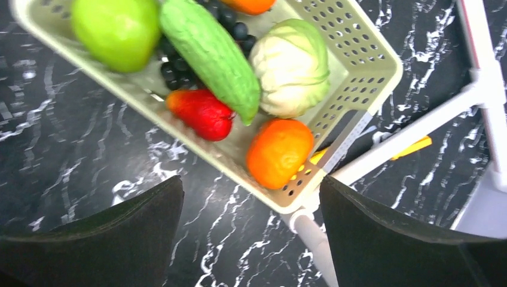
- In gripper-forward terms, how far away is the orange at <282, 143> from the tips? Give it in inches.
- About 3.6 inches
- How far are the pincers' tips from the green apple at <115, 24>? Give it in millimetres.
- About 170 millimetres
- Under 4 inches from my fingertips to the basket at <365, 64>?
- No
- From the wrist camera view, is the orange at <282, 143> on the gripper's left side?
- No
